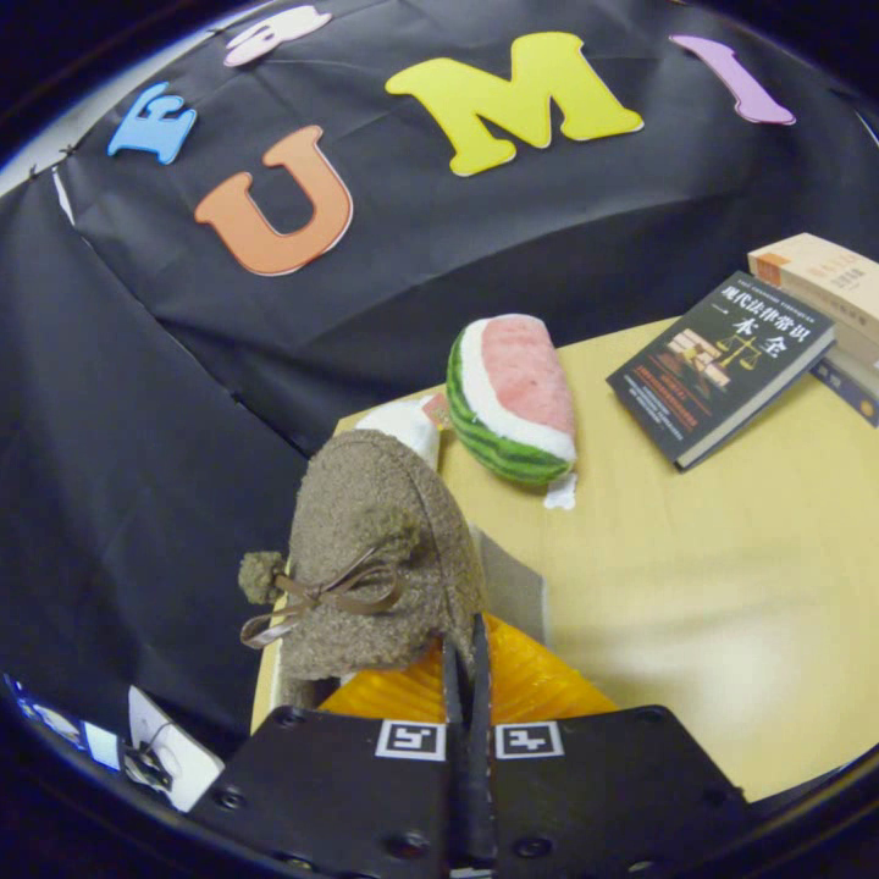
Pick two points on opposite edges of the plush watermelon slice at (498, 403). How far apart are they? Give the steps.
Real span ~ 14.7 cm
Opposite edges: (450, 413), (569, 391)
Span in pixels = sqrt((569 - 450)**2 + (413 - 391)**2) = 121 px
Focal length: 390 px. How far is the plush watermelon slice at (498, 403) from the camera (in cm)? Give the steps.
Depth = focal length * real span / span in pixels = 390 * 14.7 / 121 = 47.4 cm
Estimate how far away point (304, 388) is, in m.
0.866
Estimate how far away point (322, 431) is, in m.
0.961
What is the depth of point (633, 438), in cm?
48.7
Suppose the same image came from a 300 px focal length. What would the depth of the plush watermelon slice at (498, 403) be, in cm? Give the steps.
Depth = focal length * real span / span in pixels = 300 * 14.7 / 121 = 36.4 cm
